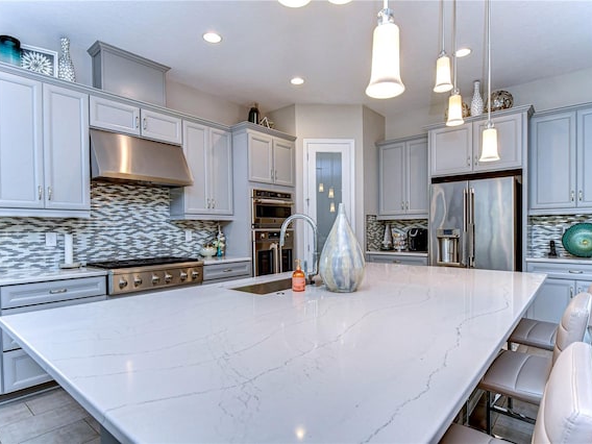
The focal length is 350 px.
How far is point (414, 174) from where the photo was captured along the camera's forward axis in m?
4.46

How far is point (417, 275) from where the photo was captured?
7.28 ft

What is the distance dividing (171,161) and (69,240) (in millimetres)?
1084

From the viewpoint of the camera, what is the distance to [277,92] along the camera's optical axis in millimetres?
4072

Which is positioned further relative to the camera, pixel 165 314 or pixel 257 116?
pixel 257 116

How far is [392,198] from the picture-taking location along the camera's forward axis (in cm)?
465

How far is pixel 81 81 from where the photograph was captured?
10.2ft

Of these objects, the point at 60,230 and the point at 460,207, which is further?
the point at 460,207

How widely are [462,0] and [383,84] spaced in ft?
5.66

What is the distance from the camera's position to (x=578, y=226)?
3.44 meters

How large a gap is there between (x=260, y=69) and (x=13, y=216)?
244cm

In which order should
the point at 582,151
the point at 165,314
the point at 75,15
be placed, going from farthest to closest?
1. the point at 582,151
2. the point at 75,15
3. the point at 165,314

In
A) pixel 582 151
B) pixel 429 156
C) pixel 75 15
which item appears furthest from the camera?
pixel 429 156

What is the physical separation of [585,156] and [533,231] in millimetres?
922

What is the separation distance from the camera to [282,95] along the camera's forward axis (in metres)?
4.17

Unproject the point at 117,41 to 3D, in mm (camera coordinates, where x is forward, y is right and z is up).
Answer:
(2968, -1513, 1534)

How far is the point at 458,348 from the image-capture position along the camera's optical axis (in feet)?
3.03

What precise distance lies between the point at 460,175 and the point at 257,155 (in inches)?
91.7

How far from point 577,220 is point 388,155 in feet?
7.29

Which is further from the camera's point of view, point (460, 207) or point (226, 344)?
point (460, 207)

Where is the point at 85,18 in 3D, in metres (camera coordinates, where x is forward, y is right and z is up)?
(2.64, -1.58, 1.54)

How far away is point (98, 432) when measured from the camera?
6.68 feet

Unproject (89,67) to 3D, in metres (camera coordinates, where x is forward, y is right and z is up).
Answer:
(3.14, -1.85, 1.39)
